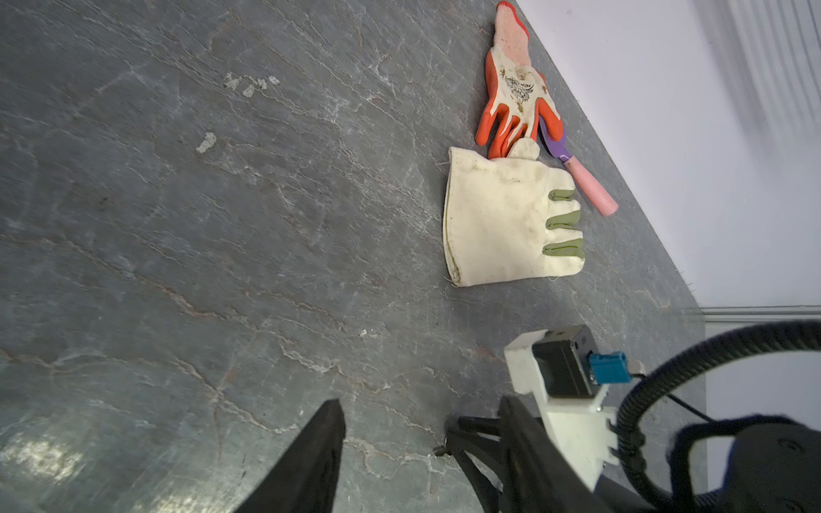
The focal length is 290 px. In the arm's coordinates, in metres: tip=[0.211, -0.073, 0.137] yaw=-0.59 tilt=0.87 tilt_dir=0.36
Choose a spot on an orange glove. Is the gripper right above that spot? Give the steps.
Orange glove: at (517, 89)
Spot straight below the gripper: (304, 366)
Error right in the picture ≈ 0.233 m
Error up in the picture ≈ 0.293 m
Picture right, in the arm's axes = (cos(yaw), sin(yaw)) = (cos(-0.59), sin(-0.59)) = (0.831, -0.556)
Picture up, in the arm's axes = (-sin(yaw), cos(yaw)) = (0.556, 0.831)
Move = error right × picture right + error up × picture up = 0.233 × (0.831, -0.556) + 0.293 × (0.556, 0.831) = (0.357, 0.114) m
Target = tip + move = (0.211, -0.073) + (0.357, 0.114) = (0.568, 0.041) m
Length of the move = √(0.357² + 0.114²) = 0.375 m
Lined up (within 0.02 m)? 0.375 ≥ 0.02, so no
